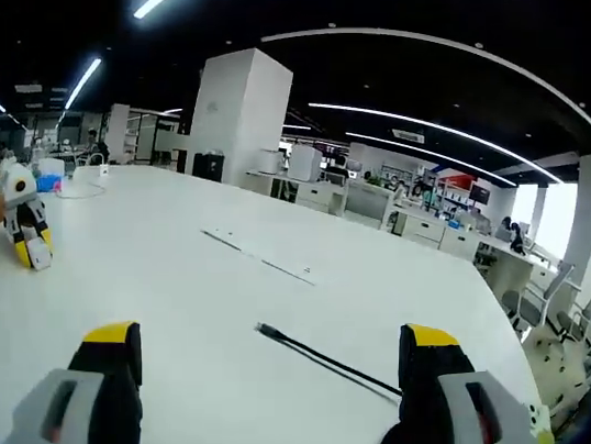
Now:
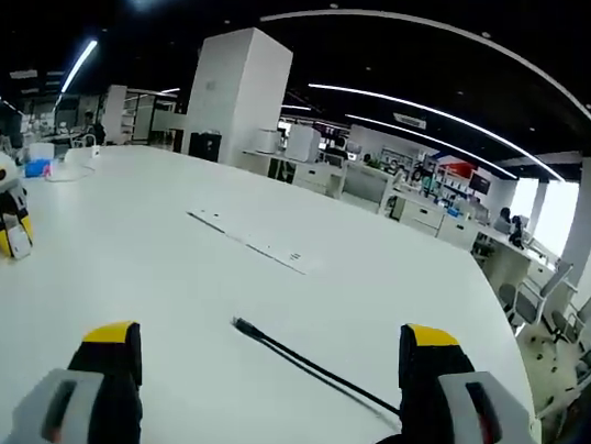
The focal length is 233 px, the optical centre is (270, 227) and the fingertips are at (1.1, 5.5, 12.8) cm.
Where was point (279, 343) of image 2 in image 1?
[301, 343]
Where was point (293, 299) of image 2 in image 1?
[308, 307]
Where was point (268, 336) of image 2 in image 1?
[290, 338]
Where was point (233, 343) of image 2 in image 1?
[253, 345]
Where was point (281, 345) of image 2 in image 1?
[303, 345]
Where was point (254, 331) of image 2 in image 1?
[277, 334]
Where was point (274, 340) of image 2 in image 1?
[296, 341]
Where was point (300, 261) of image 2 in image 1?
[311, 274]
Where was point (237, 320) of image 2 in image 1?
[262, 325]
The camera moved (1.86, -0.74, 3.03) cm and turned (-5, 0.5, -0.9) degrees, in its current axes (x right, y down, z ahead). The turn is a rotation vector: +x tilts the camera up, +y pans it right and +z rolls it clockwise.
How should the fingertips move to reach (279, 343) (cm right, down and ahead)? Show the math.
In image 1: (301, 343)
Lens distortion: too large to triangulate
Depth by eye ≈ 20.6 cm
Right of the camera ≈ 0.9 cm
Down from the camera ≈ 11.3 cm
From the fingertips = (right, down, depth) - fingertips = (0.9, 11.3, 20.6) - (1.1, 5.5, 12.8) = (-0.2, 5.8, 7.8) cm
Would the fingertips close on that exact spot? no
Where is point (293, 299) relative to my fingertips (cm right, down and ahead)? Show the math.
In image 1: (308, 307)
Lens distortion: too large to triangulate
Depth by eye ≈ 28.6 cm
Right of the camera ≈ 2.9 cm
Down from the camera ≈ 9.2 cm
From the fingertips = (right, down, depth) - fingertips = (2.9, 9.2, 28.6) - (1.1, 5.5, 12.8) = (1.8, 3.7, 15.8) cm
Would the fingertips close on that exact spot? no
